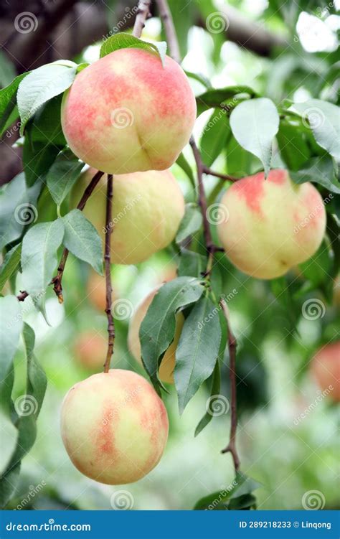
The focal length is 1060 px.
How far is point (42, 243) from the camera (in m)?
0.621
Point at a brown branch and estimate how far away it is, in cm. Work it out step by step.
Position in the image: (108, 272)
Endpoints: (108, 174), (108, 369)
Span in pixels = 369 - 174 = 195 px
Real span: about 12.2 cm
Depth = focal length * real span / span in pixels = 1060 * 12.2 / 195 = 66.3 cm
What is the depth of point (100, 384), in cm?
65.0
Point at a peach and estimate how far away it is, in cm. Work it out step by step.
Position in the image: (129, 113)
Endpoints: (63, 130), (194, 95)
Span in pixels = sqrt((194 - 63)^2 + (130 - 95)^2) = 136 px
Real span: about 8.1 cm
Depth = focal length * real span / span in pixels = 1060 * 8.1 / 136 = 63.1 cm
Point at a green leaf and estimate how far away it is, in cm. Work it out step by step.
Position in the image: (197, 350)
Endpoints: (181, 412), (209, 298)
Span in pixels = sqrt((209 - 181)^2 + (412 - 298)^2) = 117 px
Real span: about 7.2 cm
Depth = focal length * real span / span in pixels = 1060 * 7.2 / 117 = 65.2 cm
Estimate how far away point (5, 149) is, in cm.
88.7
